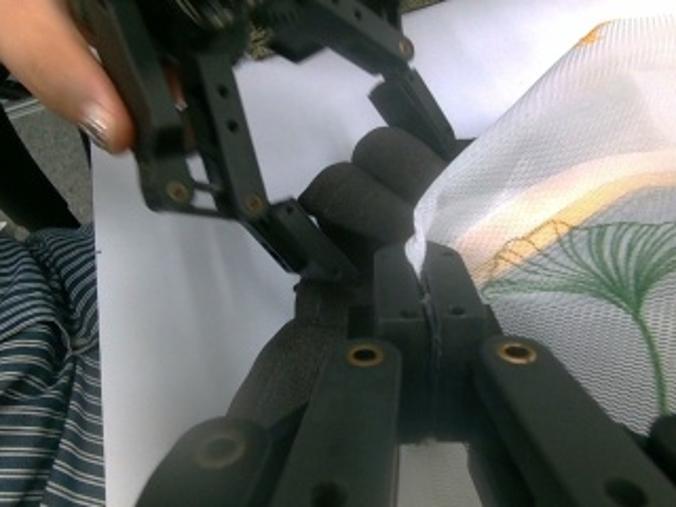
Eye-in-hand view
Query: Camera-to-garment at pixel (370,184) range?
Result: about 17.5 cm
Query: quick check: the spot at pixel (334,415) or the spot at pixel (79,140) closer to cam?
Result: the spot at pixel (334,415)
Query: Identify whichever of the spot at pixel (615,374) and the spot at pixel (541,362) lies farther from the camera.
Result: the spot at pixel (615,374)
